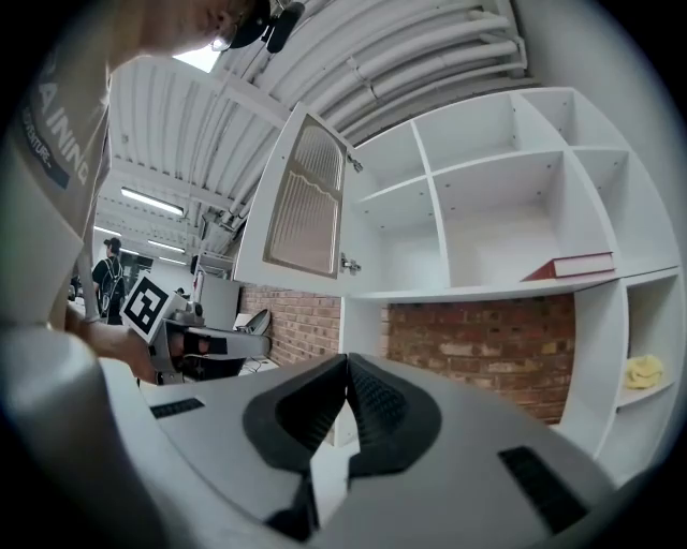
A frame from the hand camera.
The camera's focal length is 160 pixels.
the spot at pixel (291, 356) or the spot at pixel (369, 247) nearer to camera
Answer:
the spot at pixel (369, 247)
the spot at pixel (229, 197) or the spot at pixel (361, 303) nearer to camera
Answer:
the spot at pixel (361, 303)
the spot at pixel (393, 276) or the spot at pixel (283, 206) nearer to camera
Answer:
the spot at pixel (283, 206)
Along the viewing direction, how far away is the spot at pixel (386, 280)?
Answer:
0.660 meters
